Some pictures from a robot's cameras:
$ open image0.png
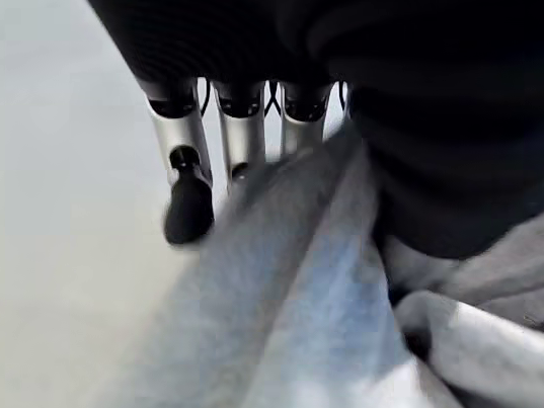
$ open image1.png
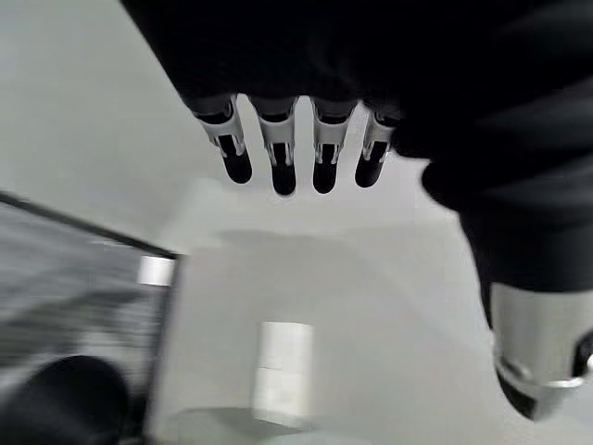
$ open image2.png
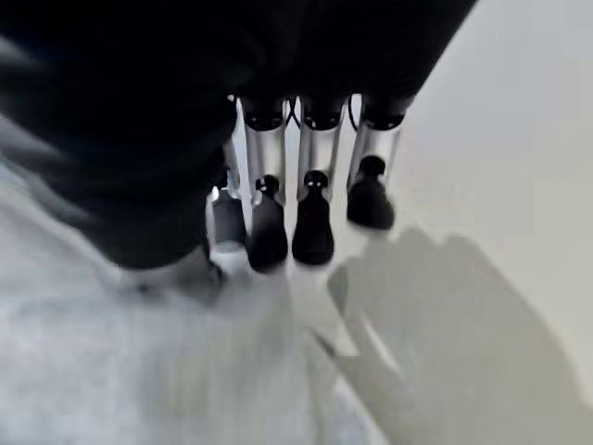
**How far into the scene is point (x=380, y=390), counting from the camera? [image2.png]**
8.5 in.

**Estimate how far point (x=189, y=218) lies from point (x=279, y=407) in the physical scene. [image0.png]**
2.9 in.

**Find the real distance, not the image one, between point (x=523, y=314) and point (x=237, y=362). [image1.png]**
21.7 in.

